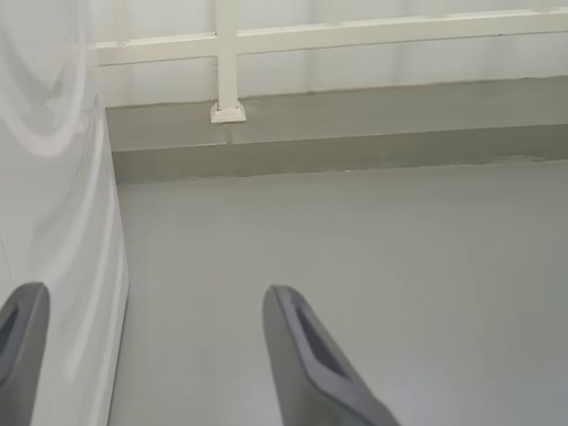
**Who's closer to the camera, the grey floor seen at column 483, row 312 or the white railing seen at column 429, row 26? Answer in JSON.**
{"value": "grey floor"}

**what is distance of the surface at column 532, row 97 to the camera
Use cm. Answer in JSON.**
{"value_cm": 126.3}

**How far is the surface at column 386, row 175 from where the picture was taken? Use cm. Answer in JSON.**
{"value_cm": 113.8}

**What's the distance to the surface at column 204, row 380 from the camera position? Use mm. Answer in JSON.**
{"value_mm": 652}

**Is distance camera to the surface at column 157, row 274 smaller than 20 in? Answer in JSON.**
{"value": false}

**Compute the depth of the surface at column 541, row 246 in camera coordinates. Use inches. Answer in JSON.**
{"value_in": 36.5}

